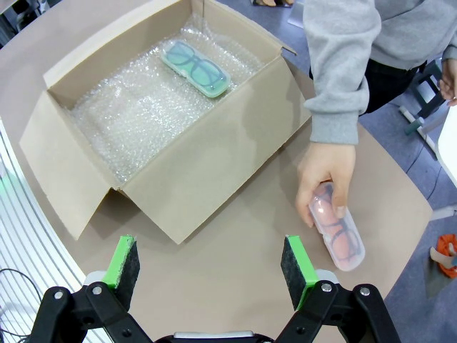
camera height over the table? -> Approximately 43.0 cm.
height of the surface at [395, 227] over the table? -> Approximately 0.0 cm.
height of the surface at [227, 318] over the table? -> Approximately 0.0 cm.
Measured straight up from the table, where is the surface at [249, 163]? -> Approximately 3.7 cm.
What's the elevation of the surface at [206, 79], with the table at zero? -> Approximately 3.7 cm.
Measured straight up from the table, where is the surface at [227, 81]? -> Approximately 3.8 cm.
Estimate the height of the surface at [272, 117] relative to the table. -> Approximately 5.8 cm.
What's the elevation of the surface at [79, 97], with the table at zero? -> Approximately 3.2 cm.
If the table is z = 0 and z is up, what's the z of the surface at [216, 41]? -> Approximately 3.3 cm.
